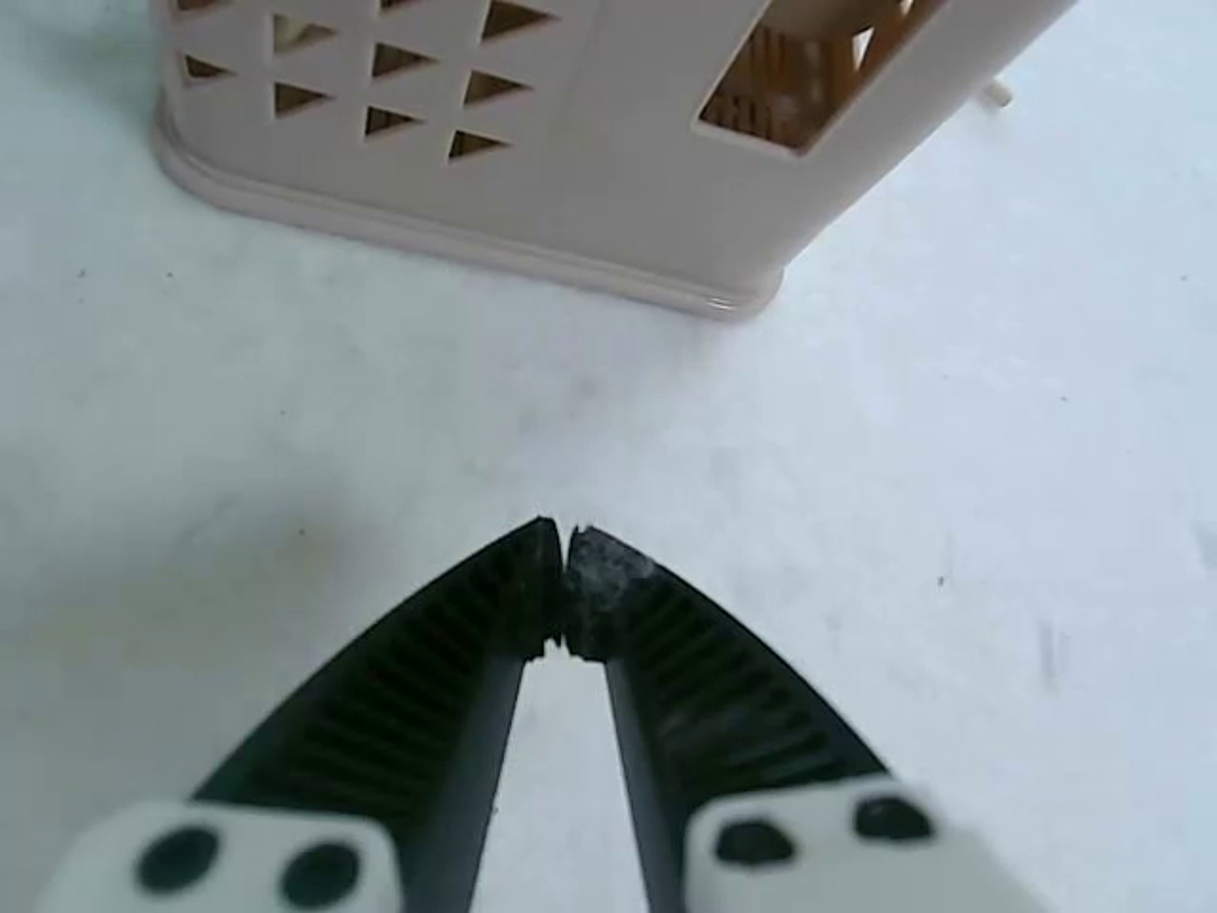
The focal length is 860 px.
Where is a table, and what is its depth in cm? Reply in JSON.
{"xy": [989, 535], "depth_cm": 22.6}
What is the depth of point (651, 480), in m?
0.198
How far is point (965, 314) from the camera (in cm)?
25.5
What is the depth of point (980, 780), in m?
0.197
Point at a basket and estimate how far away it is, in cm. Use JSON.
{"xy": [573, 172], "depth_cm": 17.1}
